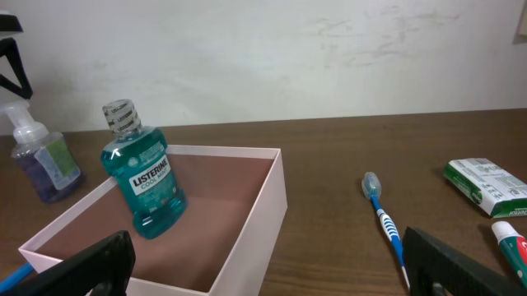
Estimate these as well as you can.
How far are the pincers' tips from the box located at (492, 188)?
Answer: 34.0cm.
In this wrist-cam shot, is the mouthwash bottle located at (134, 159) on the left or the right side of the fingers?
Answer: Left.
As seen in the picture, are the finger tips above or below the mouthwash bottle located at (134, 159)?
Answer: Below.
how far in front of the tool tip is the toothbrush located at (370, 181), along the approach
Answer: 23.6cm.
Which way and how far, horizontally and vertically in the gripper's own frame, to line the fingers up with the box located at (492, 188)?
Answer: Right: 26.6cm, down: 9.9cm.
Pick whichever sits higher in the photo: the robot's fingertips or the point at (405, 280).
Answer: The robot's fingertips.
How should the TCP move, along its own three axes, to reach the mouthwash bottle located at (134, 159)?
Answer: Left: 14.3cm, down: 6.6cm, forward: 19.2cm.
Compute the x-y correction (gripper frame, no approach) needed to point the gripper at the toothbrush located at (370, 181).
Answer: Right: 14.6cm, down: 11.9cm.
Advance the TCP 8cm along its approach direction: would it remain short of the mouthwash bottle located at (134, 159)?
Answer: Yes.
